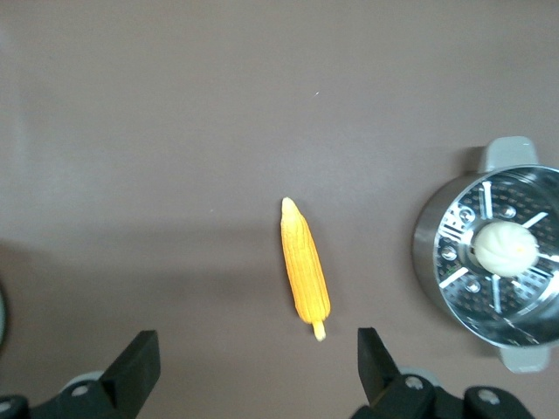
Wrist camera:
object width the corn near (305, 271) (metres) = 0.049
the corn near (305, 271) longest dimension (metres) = 0.214
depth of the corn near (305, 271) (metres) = 0.468
